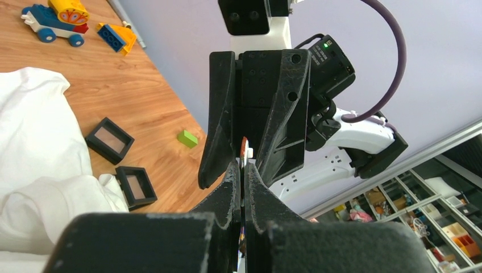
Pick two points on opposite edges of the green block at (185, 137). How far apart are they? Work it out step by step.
Actual size ≈ 5.4 cm
Edges: (179, 133), (196, 144)
Size in the image = √((196 - 179)² + (144 - 133)²) = 20 px
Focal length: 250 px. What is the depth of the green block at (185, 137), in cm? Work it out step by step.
Depth = focal length × actual size / size in the image = 250 × 5.4 / 20 = 67.5 cm
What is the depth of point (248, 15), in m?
0.21
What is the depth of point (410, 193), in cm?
462.9
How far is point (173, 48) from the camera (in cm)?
83.1
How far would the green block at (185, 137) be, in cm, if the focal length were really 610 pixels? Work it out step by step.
Depth = focal length × actual size / size in the image = 610 × 5.4 / 20 = 164.7 cm
